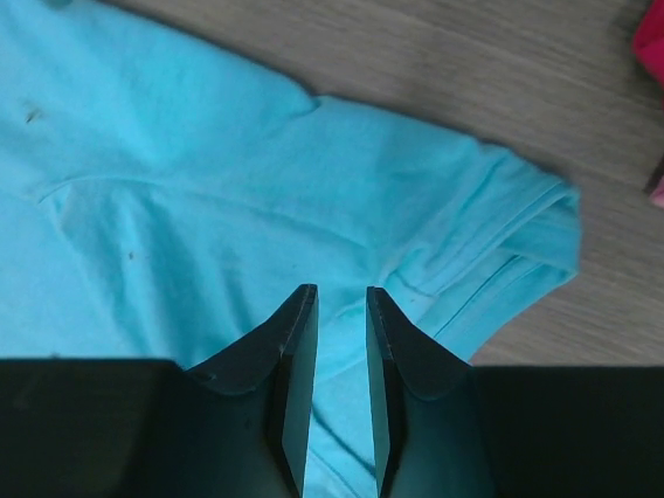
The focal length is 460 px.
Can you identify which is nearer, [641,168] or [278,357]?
[278,357]

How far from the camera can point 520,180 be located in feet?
0.62

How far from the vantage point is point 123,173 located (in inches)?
8.95

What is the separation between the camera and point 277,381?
77 millimetres

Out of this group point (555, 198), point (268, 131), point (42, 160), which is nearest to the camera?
point (555, 198)

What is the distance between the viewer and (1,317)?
26.8 cm

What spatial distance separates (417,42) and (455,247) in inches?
3.46

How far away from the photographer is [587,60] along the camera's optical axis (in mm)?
180

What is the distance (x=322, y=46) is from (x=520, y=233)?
0.12 metres

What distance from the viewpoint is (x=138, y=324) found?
0.25 m

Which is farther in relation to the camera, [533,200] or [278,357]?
[533,200]

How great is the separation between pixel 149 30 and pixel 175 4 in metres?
0.02

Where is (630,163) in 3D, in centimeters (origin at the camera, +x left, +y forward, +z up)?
(-12.8, 19.0, 3.7)

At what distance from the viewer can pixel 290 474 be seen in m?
0.09

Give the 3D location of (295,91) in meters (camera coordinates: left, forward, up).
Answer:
(0.016, 0.199, 0.069)

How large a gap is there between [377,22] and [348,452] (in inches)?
8.81

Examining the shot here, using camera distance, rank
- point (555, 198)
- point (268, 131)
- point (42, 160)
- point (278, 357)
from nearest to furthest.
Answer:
point (278, 357), point (555, 198), point (268, 131), point (42, 160)

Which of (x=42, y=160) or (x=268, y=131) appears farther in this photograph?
(x=42, y=160)

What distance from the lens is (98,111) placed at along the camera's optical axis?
218 millimetres

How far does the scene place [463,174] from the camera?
0.20 meters

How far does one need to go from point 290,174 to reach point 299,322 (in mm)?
118

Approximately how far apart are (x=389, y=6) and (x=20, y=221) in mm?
214

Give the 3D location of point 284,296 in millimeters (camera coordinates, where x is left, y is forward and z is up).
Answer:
(24, 237, -24)
